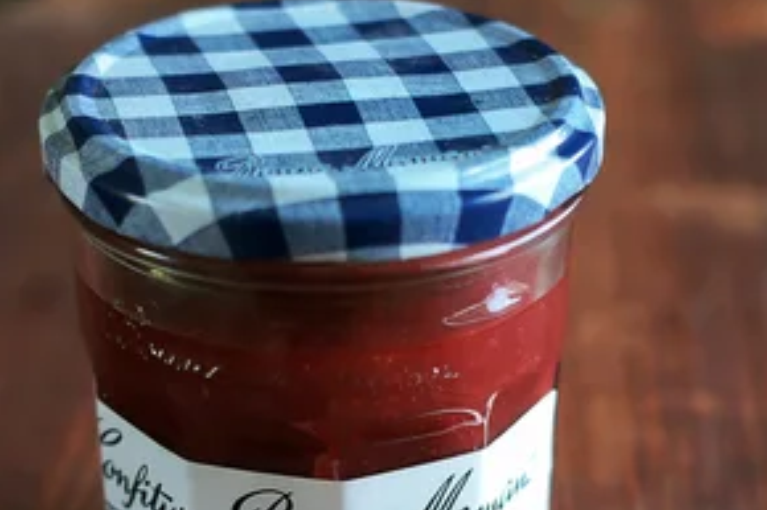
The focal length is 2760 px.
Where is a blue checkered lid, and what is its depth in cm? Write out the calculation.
Location: (323, 130)
Opposite edges: (43, 136), (599, 125)
Span in the image = √((599 - 43)² + (136 - 125)²) = 556 px
True span ≈ 8.1 cm
Depth = focal length × true span / span in the image = 2760 × 8.1 / 556 = 40.2 cm
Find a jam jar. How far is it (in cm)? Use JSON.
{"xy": [323, 342], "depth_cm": 40.0}
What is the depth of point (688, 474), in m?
0.51
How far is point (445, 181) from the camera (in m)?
0.39
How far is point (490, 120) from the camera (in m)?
0.41
